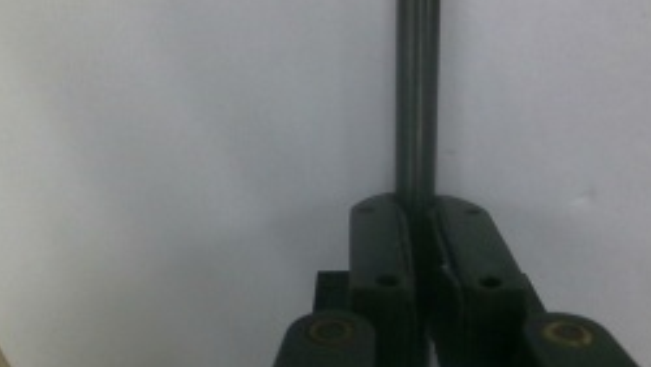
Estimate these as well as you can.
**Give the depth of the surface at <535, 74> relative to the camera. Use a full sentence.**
The camera is separated from the surface at <535, 74> by 10.1 cm.

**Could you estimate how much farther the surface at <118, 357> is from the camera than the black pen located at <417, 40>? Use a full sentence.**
Along the depth axis, the surface at <118, 357> lies beyond the black pen located at <417, 40> by 2.6 cm.

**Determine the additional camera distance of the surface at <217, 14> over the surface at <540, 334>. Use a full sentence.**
The difference in camera distance, the surface at <217, 14> minus the surface at <540, 334>, is 4.0 cm.

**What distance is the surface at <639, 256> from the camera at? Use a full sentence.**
The surface at <639, 256> appears at a camera distance of 10.3 cm.

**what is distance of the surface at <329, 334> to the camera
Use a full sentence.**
Measured from the camera, the surface at <329, 334> is 7.0 cm away.

